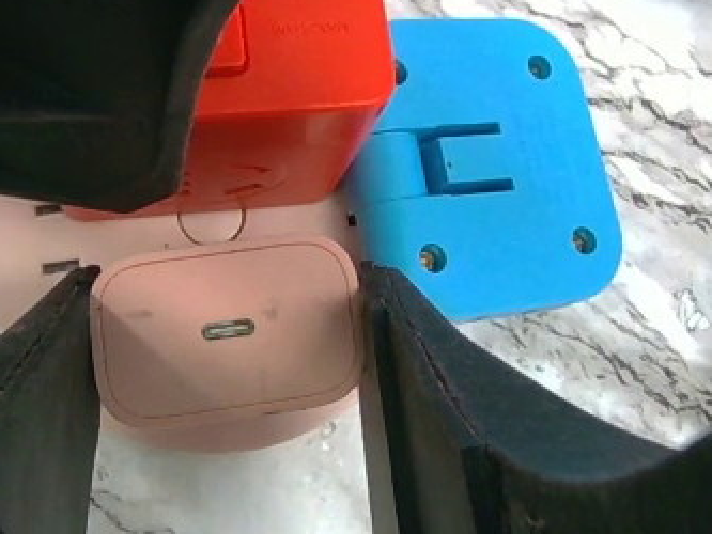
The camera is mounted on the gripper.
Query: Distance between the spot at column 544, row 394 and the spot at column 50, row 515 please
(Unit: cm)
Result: 6.2
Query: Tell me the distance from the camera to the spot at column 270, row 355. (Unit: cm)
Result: 13.1
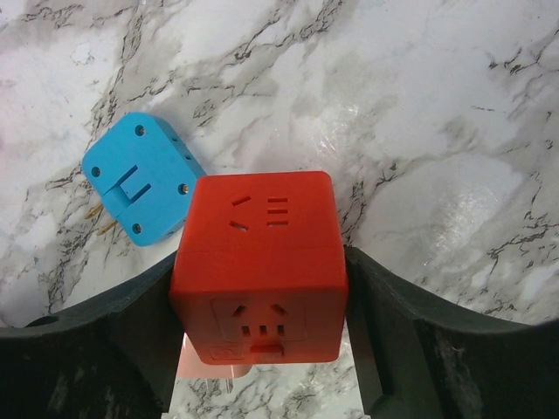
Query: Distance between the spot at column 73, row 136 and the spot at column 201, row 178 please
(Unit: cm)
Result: 11.7
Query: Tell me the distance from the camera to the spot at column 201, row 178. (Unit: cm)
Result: 14.6
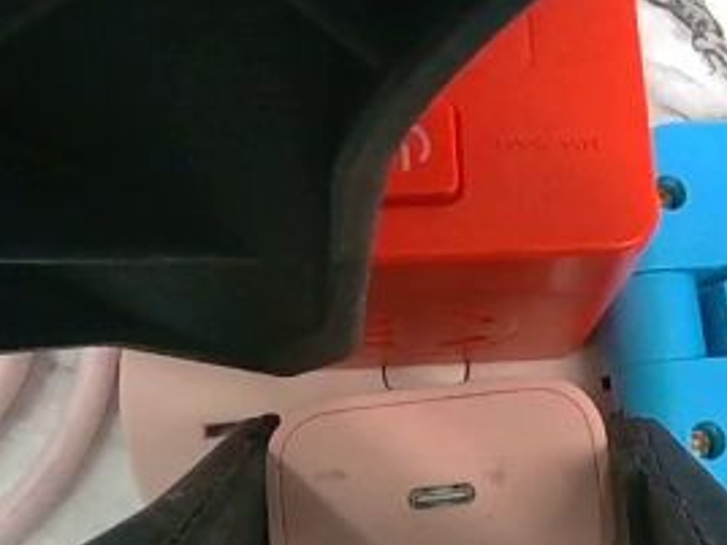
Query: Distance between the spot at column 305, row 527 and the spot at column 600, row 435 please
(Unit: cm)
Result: 3.8
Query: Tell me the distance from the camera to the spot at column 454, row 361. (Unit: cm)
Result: 16.5
